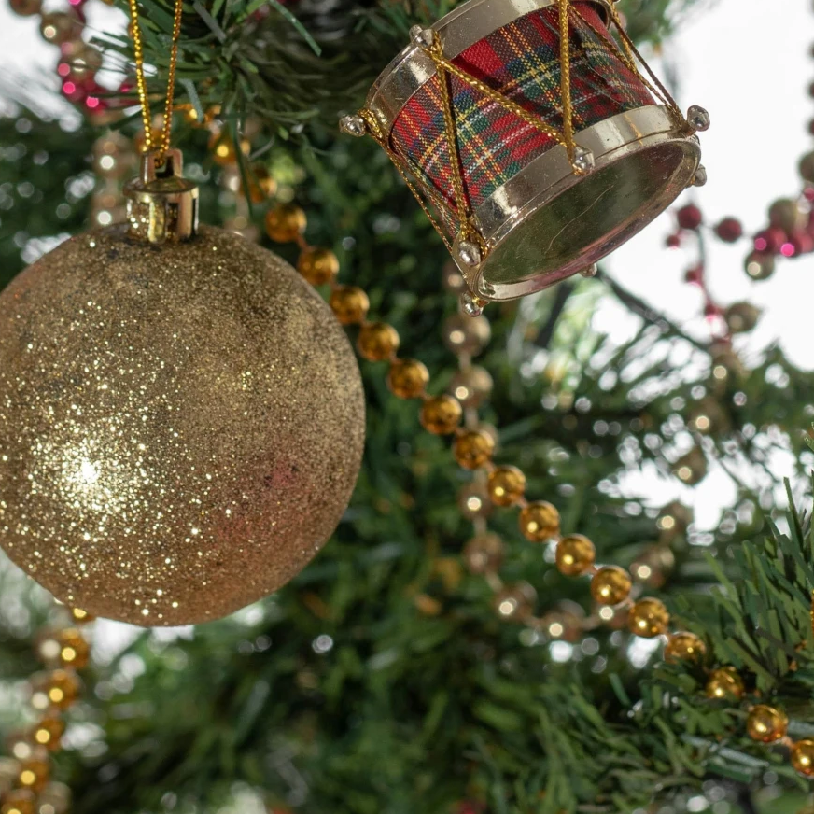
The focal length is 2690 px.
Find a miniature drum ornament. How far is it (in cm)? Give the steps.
Position in the image: (533, 131)
Opposite edges: (458, 7), (603, 255)
Size in the image = sqrt((603 - 458)^2 + (255 - 7)^2) = 287 px
Physical size ≈ 4.2 cm
Distance from the camera = focal length * physical size / size in the image = 2690 * 4.2 / 287 = 39.4 cm
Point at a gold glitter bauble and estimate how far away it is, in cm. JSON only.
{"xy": [159, 427], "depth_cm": 38.6}
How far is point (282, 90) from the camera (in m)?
0.417
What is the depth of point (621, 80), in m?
0.389
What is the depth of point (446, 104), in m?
0.390
